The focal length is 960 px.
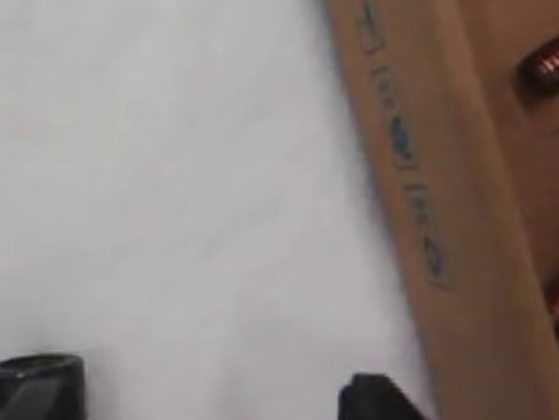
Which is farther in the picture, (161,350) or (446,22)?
(161,350)

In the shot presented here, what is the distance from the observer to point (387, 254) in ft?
0.65

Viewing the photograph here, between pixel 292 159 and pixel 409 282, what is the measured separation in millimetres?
33

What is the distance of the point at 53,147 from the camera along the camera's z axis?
0.18 meters

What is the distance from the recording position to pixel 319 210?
194 mm

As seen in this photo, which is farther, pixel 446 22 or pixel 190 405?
pixel 190 405

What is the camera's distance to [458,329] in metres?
0.17

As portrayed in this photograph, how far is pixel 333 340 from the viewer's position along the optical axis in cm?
19.5

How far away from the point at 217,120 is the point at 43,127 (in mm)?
34

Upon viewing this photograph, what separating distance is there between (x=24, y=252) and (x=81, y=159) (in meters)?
0.02

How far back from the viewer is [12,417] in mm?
104

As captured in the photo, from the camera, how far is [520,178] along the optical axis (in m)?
0.20

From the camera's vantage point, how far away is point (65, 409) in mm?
107

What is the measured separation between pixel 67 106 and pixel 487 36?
0.09 metres

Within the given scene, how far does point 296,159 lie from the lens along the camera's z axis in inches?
7.61

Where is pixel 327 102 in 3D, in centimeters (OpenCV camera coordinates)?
(1.0, -2.2, 19.5)

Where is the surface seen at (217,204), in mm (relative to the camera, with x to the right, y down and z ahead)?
(-12, -1, 190)

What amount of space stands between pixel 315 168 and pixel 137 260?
0.04 m

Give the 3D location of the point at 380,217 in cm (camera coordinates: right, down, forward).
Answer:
(2.0, 0.1, 19.7)

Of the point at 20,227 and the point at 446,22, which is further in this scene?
the point at 20,227

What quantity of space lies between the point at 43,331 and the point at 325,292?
56mm
